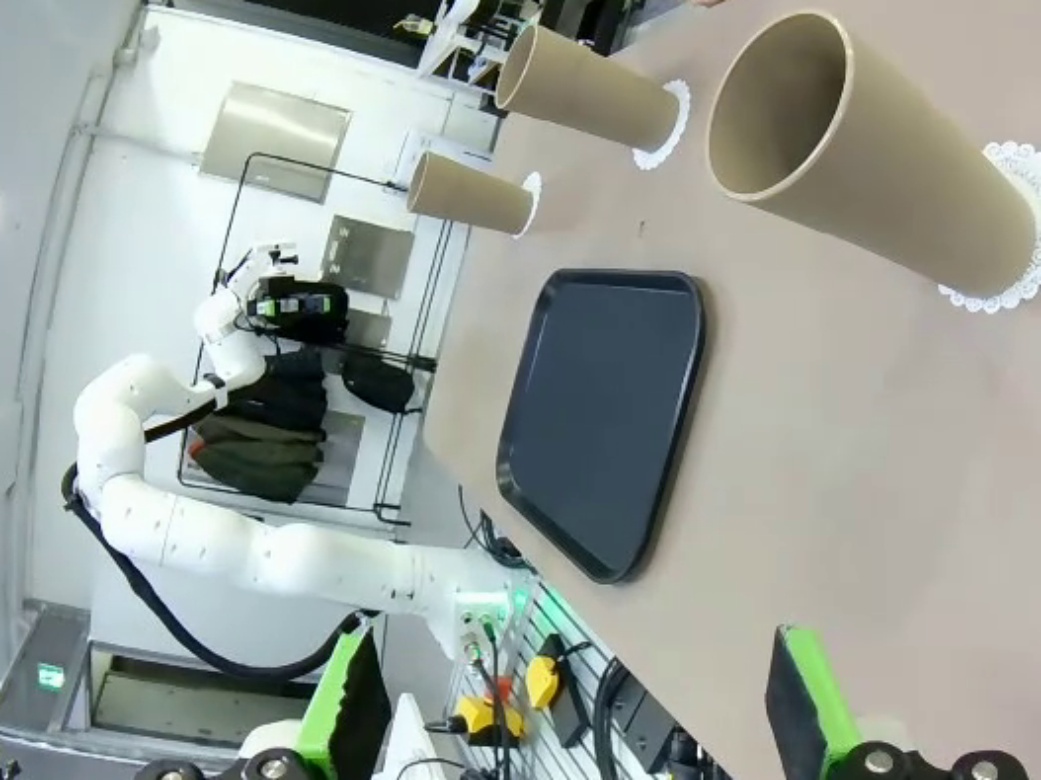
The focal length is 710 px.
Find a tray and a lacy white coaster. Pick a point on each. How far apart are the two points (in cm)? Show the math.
Tray: at (609, 360), depth ~ 66.1 cm
Lacy white coaster: at (1040, 178), depth ~ 28.7 cm
Gap across the image ~ 20.5 cm
Depth gap = 66.1 - 28.7 = 37.4 cm
Distance = sqrt(gap across the image**2 + depth gap**2) = sqrt(20.5**2 + 37.4**2) = 42.6 cm
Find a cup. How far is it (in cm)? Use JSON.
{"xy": [860, 123], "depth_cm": 21.4}
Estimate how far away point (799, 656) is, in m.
0.124
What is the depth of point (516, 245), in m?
0.960
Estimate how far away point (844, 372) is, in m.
0.401
